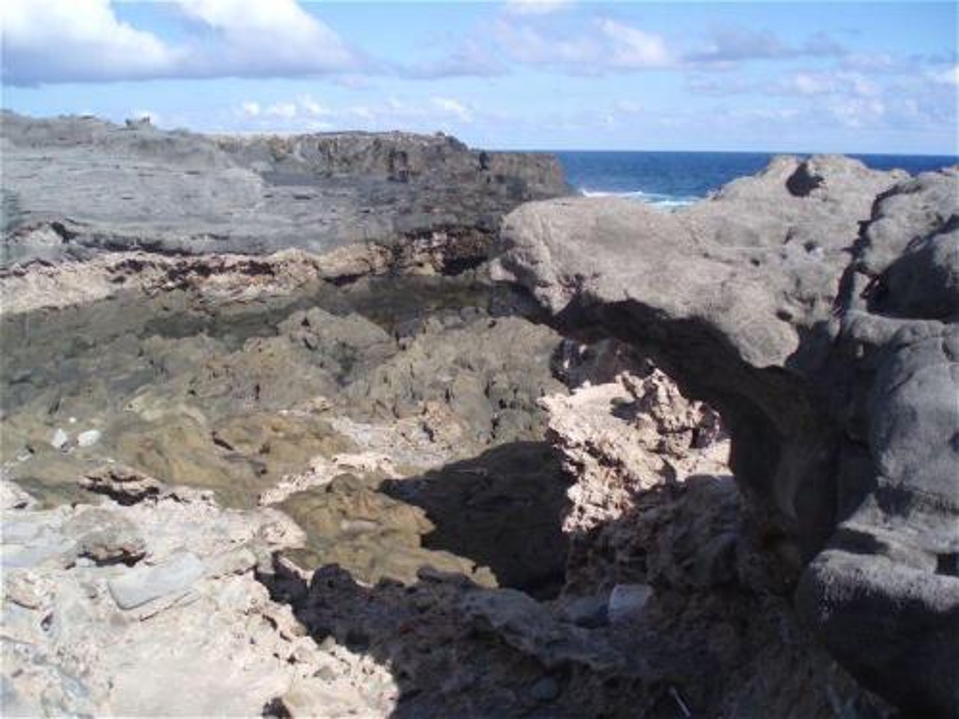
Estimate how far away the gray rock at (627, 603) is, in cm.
636.3
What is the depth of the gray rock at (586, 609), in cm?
647.3
